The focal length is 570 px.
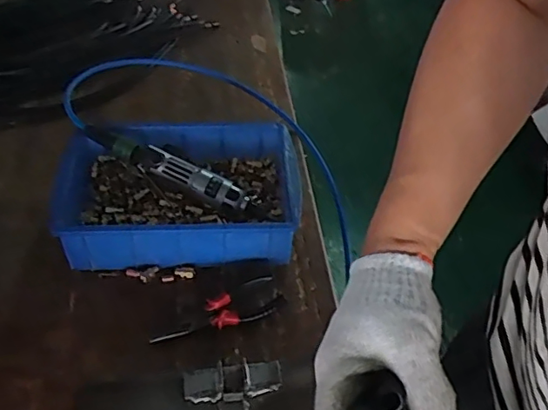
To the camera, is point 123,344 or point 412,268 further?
point 123,344

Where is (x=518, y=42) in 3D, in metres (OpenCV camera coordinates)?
(0.166, -0.110, 0.389)

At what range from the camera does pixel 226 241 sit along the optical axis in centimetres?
68.0

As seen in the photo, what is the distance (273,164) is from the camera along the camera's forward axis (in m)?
0.81

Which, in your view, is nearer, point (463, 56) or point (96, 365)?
point (463, 56)

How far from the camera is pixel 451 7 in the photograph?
428mm

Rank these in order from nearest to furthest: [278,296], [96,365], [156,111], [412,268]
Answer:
[412,268]
[96,365]
[278,296]
[156,111]

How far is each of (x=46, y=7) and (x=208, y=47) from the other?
29.3 centimetres

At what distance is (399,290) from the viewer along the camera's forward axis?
37.5 centimetres

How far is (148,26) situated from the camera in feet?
3.48

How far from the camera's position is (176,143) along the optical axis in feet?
2.61

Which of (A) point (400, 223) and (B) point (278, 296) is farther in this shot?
(B) point (278, 296)

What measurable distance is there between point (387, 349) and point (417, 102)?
0.18 metres

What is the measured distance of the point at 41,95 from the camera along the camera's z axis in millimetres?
908

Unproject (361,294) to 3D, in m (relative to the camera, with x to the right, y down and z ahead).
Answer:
(0.059, 0.060, 0.384)

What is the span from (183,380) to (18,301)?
0.22 meters

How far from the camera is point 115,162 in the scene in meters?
0.78

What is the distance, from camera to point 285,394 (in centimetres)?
59.0

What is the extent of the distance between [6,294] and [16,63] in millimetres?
425

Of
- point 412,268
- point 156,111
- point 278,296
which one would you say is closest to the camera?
point 412,268

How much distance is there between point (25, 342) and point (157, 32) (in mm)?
640

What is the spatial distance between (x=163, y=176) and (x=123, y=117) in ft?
0.80

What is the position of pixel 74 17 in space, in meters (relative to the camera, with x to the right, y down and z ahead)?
(-0.367, -0.345, 1.053)
